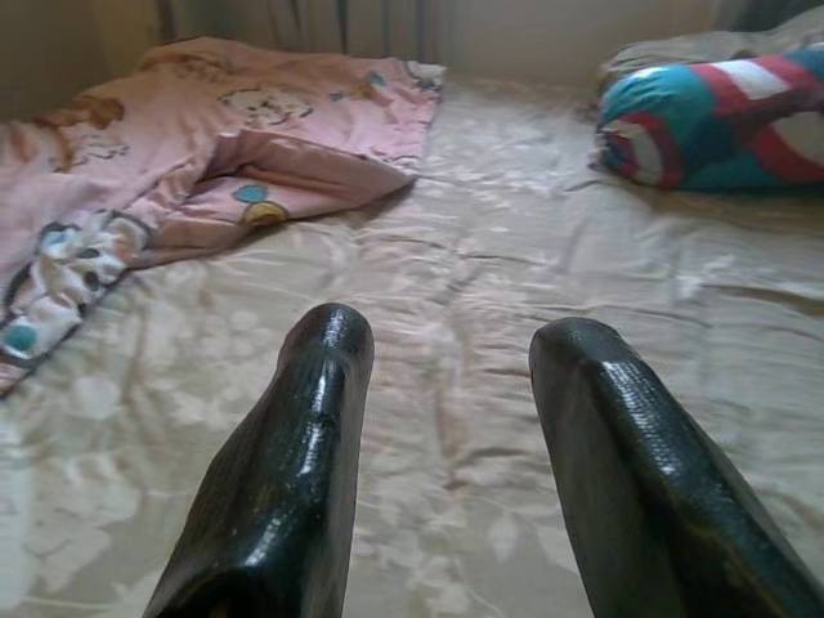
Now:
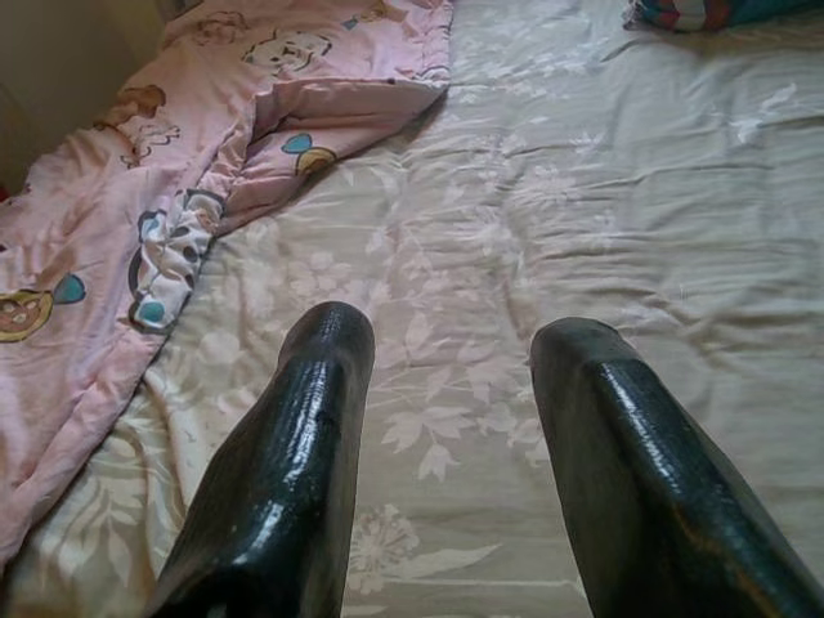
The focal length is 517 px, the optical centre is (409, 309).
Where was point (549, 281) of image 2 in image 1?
[484, 396]
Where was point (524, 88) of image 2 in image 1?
[490, 196]
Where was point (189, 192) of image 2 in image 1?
[114, 214]
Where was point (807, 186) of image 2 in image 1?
[742, 352]
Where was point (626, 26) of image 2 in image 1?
[590, 166]
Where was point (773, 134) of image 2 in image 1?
[712, 295]
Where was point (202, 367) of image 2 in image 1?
[62, 417]
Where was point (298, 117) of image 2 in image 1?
[258, 168]
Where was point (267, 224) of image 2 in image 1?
[193, 268]
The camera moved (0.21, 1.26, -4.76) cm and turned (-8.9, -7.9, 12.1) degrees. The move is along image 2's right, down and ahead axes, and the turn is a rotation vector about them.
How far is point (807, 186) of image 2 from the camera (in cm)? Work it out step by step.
Same point in image 1: (742, 352)
Lens distortion: too large to triangulate
Depth by eye ≈ 54.0 cm
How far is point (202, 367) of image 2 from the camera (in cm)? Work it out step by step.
Same point in image 1: (62, 417)
Lens distortion: small
Without the rotation = (62, 417) rotated by (8.9, 7.9, -12.1) degrees = (183, 387)
Disparity in y = 387 − 367 = 20 px
Pixels from centre = 387 − 309 = 78 px
Depth = (focal length × move down − pixels from centre × move ahead) / disparity = (517 × 1.26 − 78 × (-4.76)) / 20 = (651.42 − (-371.28)) / 20 = 1022.7 / 20 = 51.1 cm
